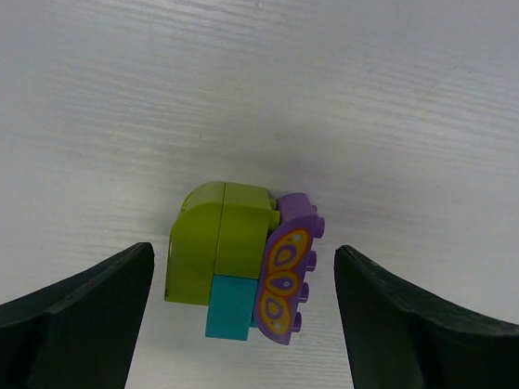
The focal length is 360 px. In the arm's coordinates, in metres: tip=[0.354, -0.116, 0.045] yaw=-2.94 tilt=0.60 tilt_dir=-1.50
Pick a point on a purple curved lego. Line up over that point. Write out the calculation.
Purple curved lego: at (298, 213)
Going straight down, the gripper lands at: (241, 252)
Offset right in the image: about 0.024 m
Offset up in the image: about 0.016 m
Image right, in the arm's axes = (cos(yaw), sin(yaw)) = (cos(-2.94), sin(-2.94)) = (-0.980, -0.200)
Image up, in the arm's axes = (-sin(yaw), cos(yaw)) = (0.200, -0.980)
Move = offset right * image right + offset up * image up = 0.024 * (-0.980, -0.200) + 0.016 * (0.200, -0.980) = (-0.020, -0.020) m
New position = tip + move = (0.354, -0.116) + (-0.020, -0.020) = (0.334, -0.136) m
Length of the move = sqrt((-0.020)^2 + (-0.020)^2) = 0.028 m
Lined up to begin with (within 0.02 m)? 0.028 >= 0.02, so no
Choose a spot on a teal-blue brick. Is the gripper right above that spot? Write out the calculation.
Teal-blue brick: at (232, 292)
Going straight down, the gripper lands at: (241, 252)
Offset right in the image: about -0.004 m
Offset up in the image: about -0.018 m
Image right, in the arm's axes = (cos(yaw), sin(yaw)) = (cos(-2.94), sin(-2.94)) = (-0.980, -0.200)
Image up, in the arm's axes = (-sin(yaw), cos(yaw)) = (0.200, -0.980)
Move = offset right * image right + offset up * image up = -0.004 * (-0.980, -0.200) + (-0.018) * (0.200, -0.980) = (0.000, 0.018) m
New position = tip + move = (0.354, -0.116) + (0.000, 0.018) = (0.354, -0.098) m
Length of the move = sqrt(0.000^2 + 0.018^2) = 0.018 m
Lined up (within 0.02 m)? 0.018 < 0.02, so yes
